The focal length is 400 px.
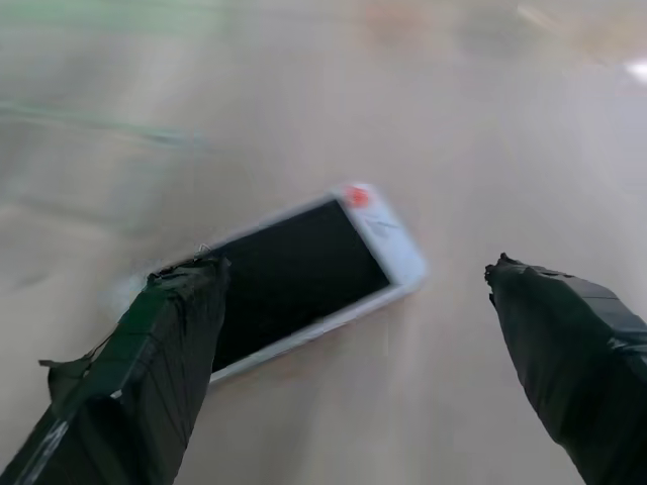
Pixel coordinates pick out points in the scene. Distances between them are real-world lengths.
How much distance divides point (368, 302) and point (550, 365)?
0.236 feet

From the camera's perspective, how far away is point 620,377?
0.058m

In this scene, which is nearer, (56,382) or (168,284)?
(56,382)

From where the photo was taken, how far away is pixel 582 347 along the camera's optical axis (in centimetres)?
6.6

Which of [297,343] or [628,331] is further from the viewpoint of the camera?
[297,343]

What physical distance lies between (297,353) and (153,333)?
74 mm

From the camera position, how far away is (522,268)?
0.285ft

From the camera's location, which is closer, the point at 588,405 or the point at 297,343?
the point at 588,405

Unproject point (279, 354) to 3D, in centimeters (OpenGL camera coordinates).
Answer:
(-1.3, -3.7, -13.1)

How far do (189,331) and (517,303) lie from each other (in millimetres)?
69

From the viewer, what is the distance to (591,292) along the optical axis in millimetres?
69

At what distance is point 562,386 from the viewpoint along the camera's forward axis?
2.78 inches

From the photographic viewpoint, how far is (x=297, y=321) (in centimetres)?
13.7

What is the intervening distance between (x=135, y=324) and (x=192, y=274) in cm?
2.2

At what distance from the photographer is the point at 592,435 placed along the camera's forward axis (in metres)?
0.064

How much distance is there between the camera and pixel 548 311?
0.075 meters

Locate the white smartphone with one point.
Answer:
(308, 283)

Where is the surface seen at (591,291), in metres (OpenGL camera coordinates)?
(0.047, -0.009, -0.069)
